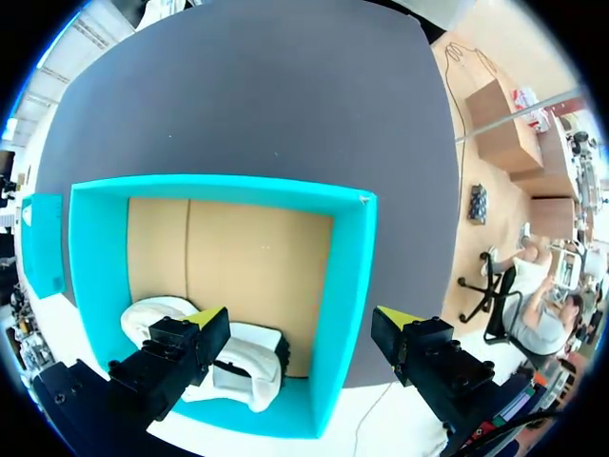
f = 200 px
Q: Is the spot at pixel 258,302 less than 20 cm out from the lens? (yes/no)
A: No
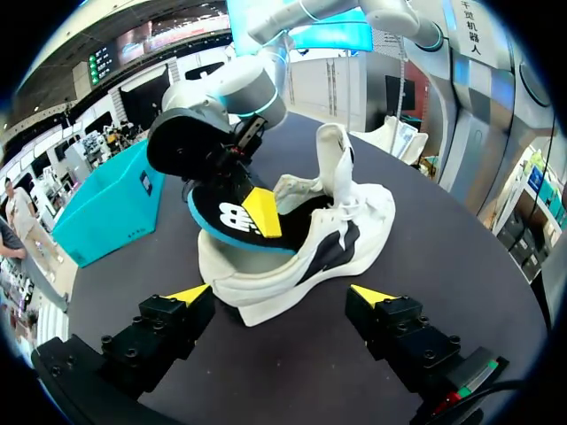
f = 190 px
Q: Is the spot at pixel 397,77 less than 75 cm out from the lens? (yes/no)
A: No
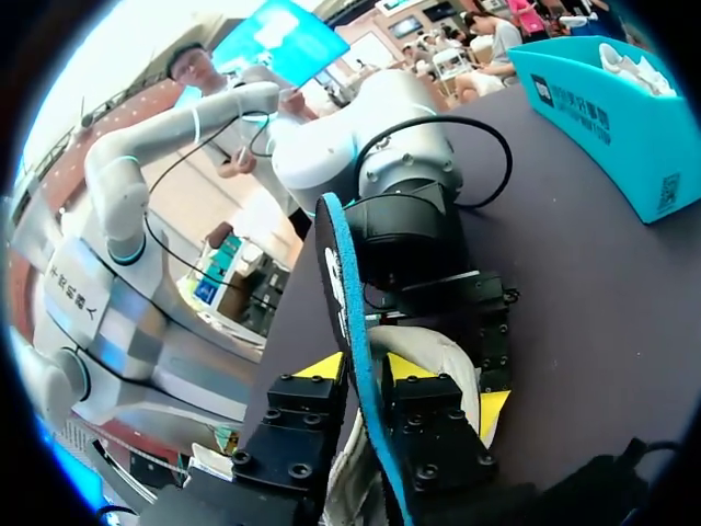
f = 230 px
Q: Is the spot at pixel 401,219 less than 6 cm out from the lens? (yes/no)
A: No
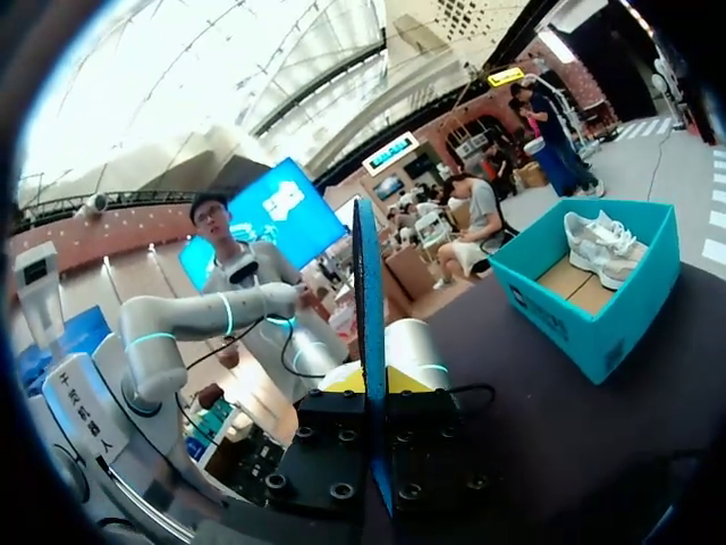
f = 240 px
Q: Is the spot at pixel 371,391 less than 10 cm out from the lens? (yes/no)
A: Yes
